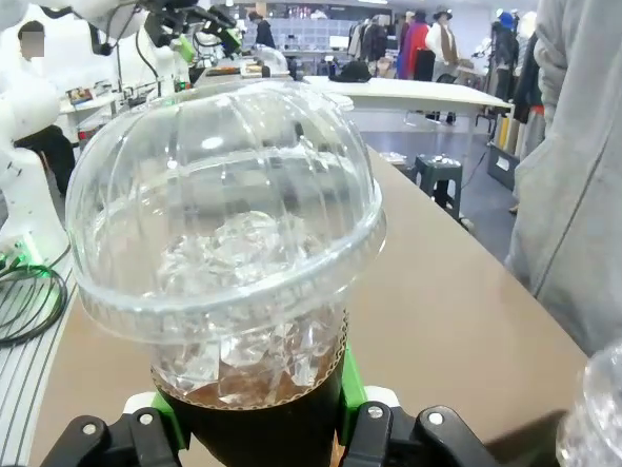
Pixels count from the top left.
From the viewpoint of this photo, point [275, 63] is two hundred thirty-five centimetres away.
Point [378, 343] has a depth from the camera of thirty-eight centimetres.
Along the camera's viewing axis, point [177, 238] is eight centimetres out.
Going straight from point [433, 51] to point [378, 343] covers five hundred seventeen centimetres.
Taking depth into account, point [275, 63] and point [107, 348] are two hundred thirty-five centimetres apart.
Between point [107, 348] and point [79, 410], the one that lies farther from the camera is point [107, 348].
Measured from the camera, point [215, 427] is ten centimetres away.
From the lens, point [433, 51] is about four hundred fifty-eight centimetres away.
